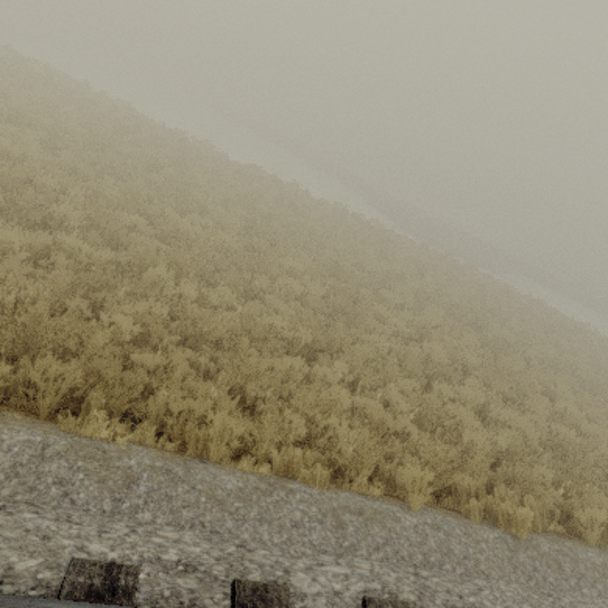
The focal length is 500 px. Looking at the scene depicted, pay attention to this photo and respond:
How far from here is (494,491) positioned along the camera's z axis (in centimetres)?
725

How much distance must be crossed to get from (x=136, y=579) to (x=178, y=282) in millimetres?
6396

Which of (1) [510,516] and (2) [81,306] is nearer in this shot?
(1) [510,516]

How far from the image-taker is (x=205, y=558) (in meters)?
3.98

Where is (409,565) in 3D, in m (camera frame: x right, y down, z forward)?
(1.06, 2.53, 4.93)

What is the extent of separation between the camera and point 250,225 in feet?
50.1

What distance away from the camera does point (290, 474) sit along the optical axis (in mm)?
5879

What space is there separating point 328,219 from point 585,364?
39.7 feet

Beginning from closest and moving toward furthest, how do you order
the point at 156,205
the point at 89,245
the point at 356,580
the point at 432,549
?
the point at 356,580 → the point at 432,549 → the point at 89,245 → the point at 156,205

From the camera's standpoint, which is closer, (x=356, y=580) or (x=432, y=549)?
(x=356, y=580)

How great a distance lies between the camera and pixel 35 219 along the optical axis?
9006 mm

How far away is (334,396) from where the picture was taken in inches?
299

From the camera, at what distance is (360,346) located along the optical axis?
9921 mm

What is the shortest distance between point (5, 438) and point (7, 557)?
1.26 metres

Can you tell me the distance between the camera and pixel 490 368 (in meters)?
12.3

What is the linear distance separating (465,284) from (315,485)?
19231 mm

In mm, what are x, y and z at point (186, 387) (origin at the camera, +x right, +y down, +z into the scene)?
(-1399, 1014, 6554)

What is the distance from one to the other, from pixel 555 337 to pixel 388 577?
18694 mm

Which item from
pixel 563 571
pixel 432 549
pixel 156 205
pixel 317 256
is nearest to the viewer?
pixel 432 549

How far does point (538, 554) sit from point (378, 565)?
8.39 feet

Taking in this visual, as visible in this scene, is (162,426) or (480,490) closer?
(162,426)

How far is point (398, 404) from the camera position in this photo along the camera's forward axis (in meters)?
8.85
